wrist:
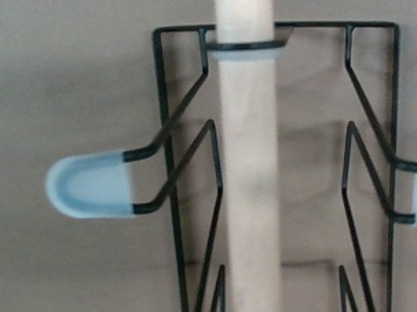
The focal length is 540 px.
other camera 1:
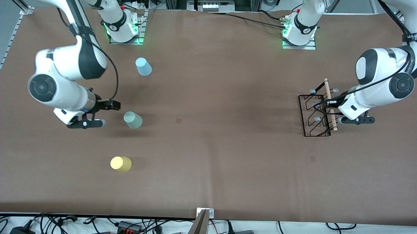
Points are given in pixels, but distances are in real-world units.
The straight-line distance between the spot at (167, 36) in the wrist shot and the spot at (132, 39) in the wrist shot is 19mm.
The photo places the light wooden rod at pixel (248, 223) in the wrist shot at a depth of 138mm.
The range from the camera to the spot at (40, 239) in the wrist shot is 349mm.
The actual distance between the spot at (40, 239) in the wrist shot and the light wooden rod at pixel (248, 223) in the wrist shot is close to 241mm.
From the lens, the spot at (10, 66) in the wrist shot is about 321mm away.
